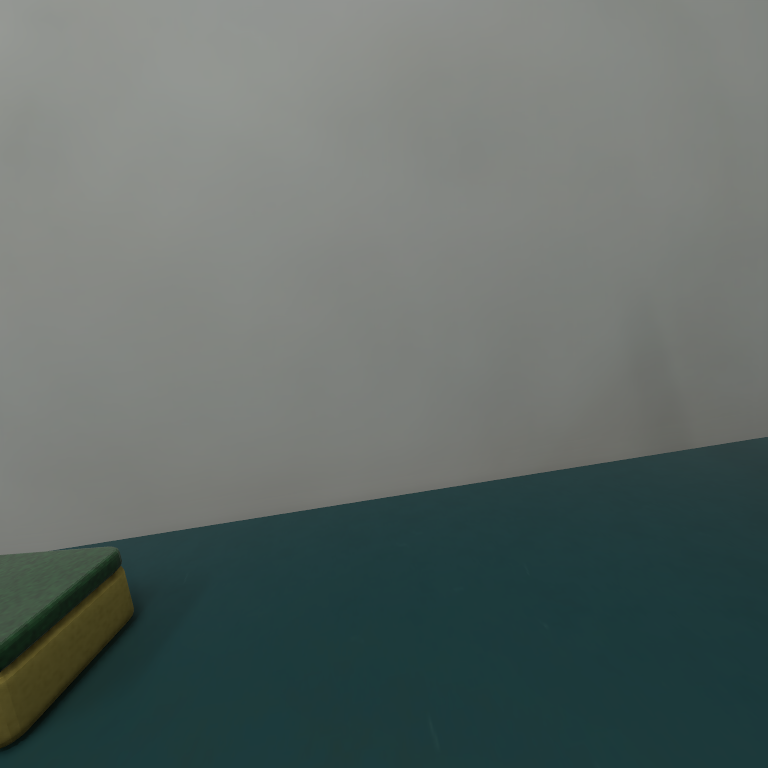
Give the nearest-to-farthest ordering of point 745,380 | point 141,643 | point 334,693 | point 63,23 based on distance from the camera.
point 334,693
point 141,643
point 63,23
point 745,380

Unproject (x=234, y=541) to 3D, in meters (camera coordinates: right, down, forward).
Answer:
(-0.084, 0.089, 0.246)

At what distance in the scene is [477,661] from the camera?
0.472 ft

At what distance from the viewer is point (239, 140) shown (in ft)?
0.928

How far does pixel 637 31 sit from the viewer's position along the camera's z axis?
0.294m

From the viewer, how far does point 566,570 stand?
7.25 inches

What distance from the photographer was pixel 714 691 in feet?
0.405

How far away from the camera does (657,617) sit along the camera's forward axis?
6.01 inches

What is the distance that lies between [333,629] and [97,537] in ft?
0.789

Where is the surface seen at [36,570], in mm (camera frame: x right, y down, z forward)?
(-140, 75, 176)

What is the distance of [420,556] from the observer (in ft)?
0.682

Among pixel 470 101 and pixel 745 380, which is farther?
pixel 745 380

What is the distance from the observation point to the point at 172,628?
179 mm

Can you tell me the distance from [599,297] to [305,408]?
231 millimetres

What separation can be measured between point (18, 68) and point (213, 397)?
9.06 inches

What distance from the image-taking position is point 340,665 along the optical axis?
15.0cm

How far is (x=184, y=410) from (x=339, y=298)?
13.5 centimetres

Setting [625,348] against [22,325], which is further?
[625,348]

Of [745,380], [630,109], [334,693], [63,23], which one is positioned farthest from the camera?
[745,380]

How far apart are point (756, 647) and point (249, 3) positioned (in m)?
0.400

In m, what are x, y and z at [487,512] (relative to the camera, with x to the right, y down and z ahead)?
(0.057, 0.071, 0.242)

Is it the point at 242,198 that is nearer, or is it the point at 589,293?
the point at 242,198

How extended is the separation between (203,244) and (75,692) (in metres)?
0.244
